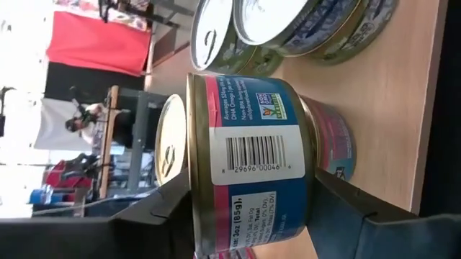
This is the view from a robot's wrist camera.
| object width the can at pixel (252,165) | 4 centimetres |
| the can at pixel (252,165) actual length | 7 centimetres |
